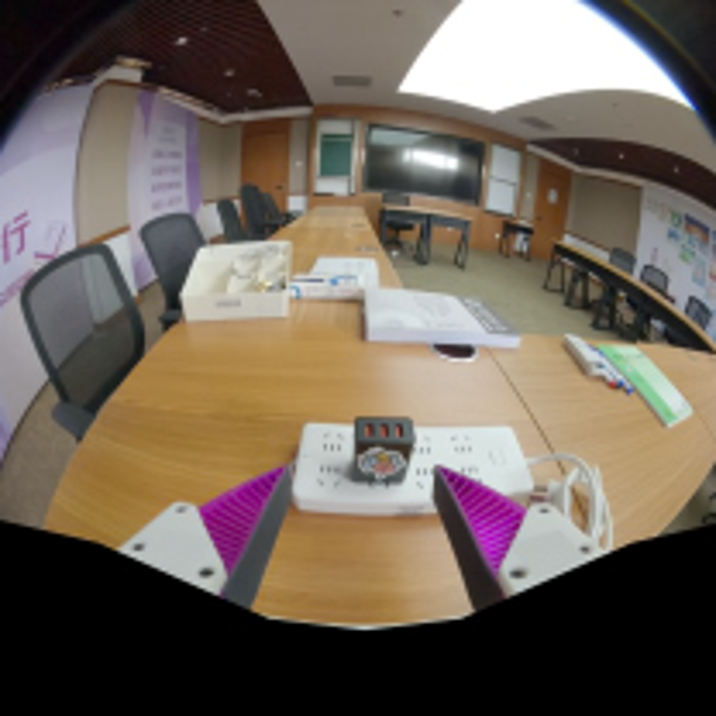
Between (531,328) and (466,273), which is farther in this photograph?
(466,273)

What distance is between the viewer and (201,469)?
0.26m

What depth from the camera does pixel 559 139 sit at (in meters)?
3.22

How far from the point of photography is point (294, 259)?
0.92m

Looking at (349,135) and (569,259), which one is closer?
(569,259)

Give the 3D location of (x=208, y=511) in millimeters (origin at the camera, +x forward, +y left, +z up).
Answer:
(96, 59, -60)

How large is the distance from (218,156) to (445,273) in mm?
4380

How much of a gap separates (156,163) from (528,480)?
3.99m

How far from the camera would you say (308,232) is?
1.39 metres

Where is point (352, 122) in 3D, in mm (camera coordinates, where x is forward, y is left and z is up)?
(4095, 122, 4159)

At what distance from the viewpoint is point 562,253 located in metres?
3.09

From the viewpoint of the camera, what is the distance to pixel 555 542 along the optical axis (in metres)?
0.07

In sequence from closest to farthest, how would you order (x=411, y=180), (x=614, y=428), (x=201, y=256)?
(x=614, y=428)
(x=201, y=256)
(x=411, y=180)

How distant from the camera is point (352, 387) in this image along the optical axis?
1.282 feet

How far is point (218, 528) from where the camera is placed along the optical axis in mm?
87

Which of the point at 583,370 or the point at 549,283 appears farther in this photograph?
the point at 549,283

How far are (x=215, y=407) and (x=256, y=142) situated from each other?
19.156 ft

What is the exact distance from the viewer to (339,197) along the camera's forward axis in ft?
16.00

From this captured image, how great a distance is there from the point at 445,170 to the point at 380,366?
5.66 m

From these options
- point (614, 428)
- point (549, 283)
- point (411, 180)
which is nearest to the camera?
point (614, 428)

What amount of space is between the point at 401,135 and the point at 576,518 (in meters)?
5.80

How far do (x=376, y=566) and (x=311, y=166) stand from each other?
5.67 m

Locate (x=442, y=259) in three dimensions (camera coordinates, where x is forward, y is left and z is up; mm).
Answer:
(4210, -1250, 1463)
